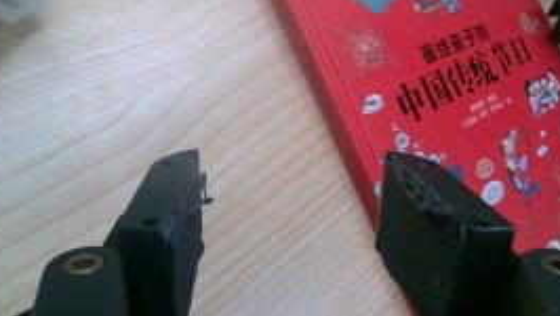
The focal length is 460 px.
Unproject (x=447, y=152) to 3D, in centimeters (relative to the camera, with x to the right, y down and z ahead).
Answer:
(7.5, -0.2, 21.4)

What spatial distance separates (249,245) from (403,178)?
0.276 ft

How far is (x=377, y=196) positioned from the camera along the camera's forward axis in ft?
0.624

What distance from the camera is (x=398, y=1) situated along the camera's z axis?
22.0 centimetres

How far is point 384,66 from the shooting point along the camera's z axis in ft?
0.675

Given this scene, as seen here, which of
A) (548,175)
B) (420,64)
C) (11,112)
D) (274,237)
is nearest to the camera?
(11,112)

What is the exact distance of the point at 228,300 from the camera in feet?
0.517

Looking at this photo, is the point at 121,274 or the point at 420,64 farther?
the point at 420,64

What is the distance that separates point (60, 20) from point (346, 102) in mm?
111

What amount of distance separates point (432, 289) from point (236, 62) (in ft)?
0.411

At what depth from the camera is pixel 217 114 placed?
0.173 m

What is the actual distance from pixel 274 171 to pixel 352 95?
0.046 meters

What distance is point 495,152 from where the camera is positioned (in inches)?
9.09

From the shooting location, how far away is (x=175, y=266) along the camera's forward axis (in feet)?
0.249

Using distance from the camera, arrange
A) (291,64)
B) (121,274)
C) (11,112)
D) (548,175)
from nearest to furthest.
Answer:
(121,274) < (11,112) < (291,64) < (548,175)

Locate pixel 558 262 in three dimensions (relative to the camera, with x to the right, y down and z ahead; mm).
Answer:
(43, 16, 72)

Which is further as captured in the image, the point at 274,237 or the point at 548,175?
the point at 548,175

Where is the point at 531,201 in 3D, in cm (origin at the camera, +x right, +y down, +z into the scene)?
(12.6, 2.2, 23.7)

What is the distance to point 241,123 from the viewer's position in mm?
177

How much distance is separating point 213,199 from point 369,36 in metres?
0.101

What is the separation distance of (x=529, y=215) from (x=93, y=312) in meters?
0.229

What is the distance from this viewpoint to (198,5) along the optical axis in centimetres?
17.9

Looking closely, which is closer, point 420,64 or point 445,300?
point 445,300
